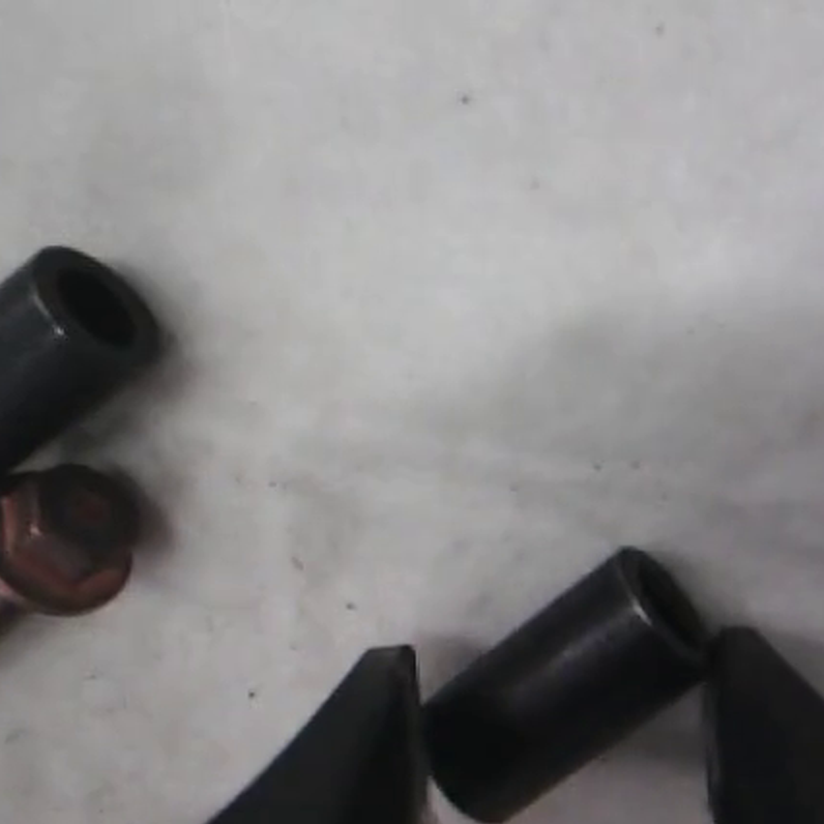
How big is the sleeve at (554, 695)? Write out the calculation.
True size ≈ 3.6 cm
Opposite edges: (439, 784), (685, 596)
Size in the image = √((685 - 439)² + (784 - 596)²) = 310 px
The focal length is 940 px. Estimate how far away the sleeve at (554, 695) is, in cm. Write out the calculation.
Depth = focal length × true size / size in the image = 940 × 3.6 / 310 = 10.9 cm
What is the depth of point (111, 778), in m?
0.135
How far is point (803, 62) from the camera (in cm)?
10.3
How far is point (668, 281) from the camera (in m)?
0.110
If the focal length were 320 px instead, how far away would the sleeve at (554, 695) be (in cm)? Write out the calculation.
Depth = focal length × true size / size in the image = 320 × 3.6 / 310 = 3.7 cm
